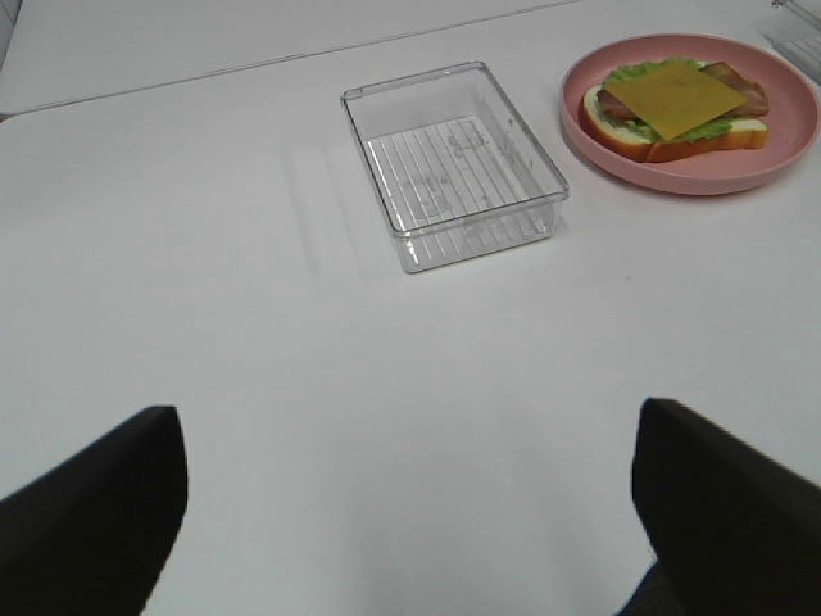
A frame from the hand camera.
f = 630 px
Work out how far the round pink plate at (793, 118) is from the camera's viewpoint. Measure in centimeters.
54.2 centimetres
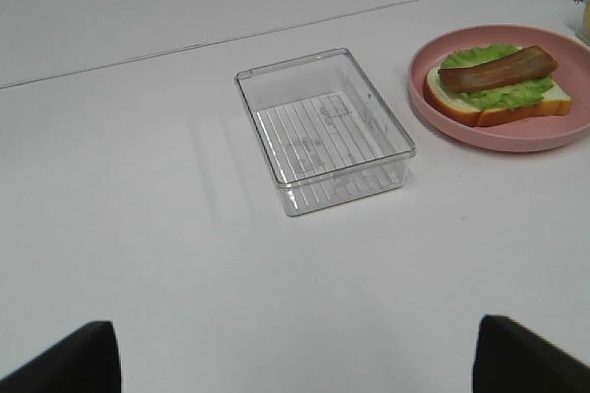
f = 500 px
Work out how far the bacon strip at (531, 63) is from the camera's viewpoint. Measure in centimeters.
54.5 centimetres
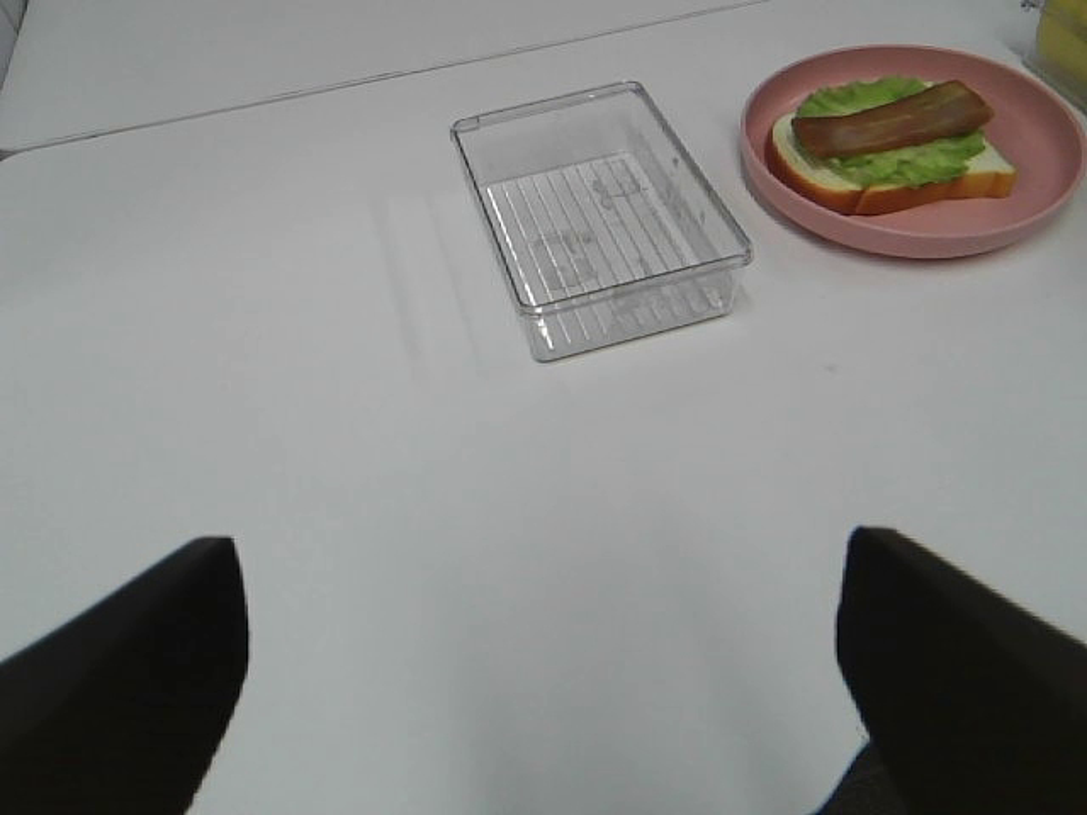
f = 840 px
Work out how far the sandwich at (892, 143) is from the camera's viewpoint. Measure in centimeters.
53.4 centimetres
